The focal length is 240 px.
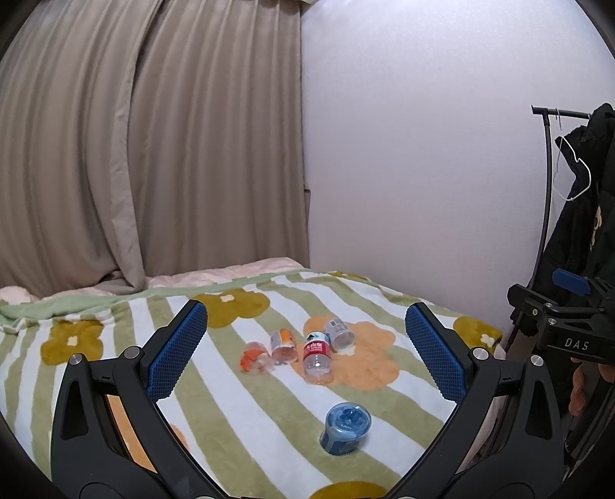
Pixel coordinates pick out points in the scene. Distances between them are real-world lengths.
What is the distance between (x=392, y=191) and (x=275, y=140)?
602 mm

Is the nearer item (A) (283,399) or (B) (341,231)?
(A) (283,399)

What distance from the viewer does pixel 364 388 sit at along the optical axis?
1.286 ft

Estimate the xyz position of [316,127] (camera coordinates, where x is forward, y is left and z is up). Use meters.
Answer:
(1.078, -0.056, 0.563)

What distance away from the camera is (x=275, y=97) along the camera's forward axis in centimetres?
102.4

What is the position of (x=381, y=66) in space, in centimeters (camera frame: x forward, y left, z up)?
(73.6, -31.2, 71.0)

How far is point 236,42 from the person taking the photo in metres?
0.84

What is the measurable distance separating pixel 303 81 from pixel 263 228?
84.1cm

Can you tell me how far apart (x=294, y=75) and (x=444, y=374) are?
1.38 metres

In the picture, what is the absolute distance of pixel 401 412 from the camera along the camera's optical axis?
317 mm

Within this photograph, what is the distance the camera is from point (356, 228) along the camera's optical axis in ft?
3.25

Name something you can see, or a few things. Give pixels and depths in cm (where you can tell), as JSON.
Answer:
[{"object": "white wall", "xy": [415, 154], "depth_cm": 73.0}, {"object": "striped flower blanket", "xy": [238, 403], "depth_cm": 36.0}, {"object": "blue translucent cup", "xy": [344, 428]}]

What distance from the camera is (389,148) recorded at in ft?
2.65

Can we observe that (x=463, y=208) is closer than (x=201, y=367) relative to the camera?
No

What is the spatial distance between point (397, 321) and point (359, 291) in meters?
0.19

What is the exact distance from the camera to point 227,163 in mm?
973

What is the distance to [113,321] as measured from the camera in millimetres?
490

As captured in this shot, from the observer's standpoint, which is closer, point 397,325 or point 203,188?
point 397,325
